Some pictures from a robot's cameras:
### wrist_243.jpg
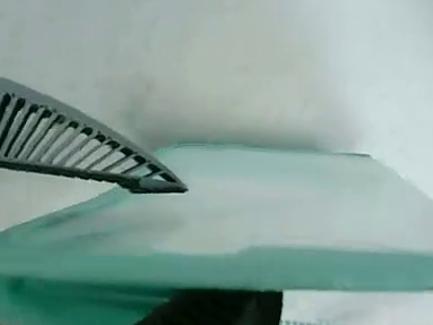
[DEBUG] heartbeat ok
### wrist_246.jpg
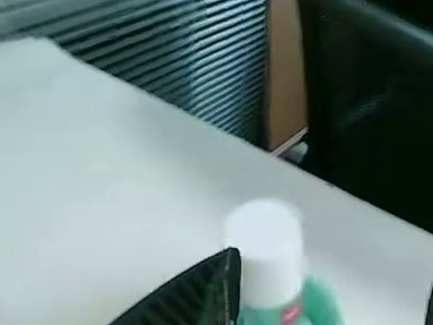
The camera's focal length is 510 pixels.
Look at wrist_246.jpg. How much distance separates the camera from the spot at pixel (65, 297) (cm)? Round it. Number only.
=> 41
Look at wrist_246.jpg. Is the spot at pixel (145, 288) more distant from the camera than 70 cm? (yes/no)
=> no
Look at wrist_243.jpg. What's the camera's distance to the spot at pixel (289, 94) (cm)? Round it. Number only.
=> 28
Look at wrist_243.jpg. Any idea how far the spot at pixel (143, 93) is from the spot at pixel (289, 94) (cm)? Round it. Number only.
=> 8
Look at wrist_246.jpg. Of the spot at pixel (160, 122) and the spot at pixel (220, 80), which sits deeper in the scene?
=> spot at pixel (220, 80)
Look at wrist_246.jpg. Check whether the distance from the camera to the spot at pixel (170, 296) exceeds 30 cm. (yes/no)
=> no
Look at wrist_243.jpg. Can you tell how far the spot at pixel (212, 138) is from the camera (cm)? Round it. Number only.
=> 28
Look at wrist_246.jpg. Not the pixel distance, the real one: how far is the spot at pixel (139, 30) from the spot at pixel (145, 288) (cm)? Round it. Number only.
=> 72
